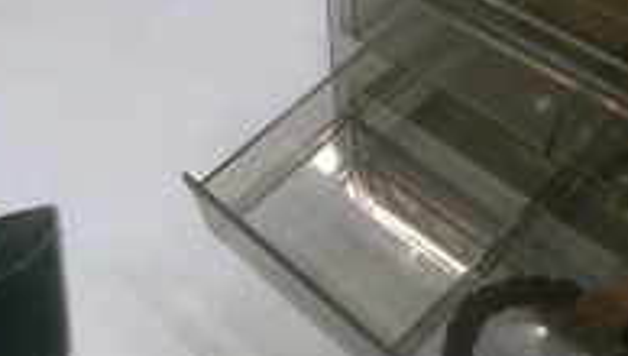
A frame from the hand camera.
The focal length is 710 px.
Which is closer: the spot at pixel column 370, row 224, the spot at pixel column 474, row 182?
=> Going with the spot at pixel column 474, row 182.
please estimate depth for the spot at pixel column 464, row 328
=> 7.5 inches.
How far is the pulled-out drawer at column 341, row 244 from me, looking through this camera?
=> That's 10.3 inches.
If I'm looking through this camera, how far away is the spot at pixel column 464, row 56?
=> I'd say 7.5 inches.
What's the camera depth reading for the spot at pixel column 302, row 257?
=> It's 10.3 inches away.
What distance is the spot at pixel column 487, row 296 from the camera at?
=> About 7.7 inches.
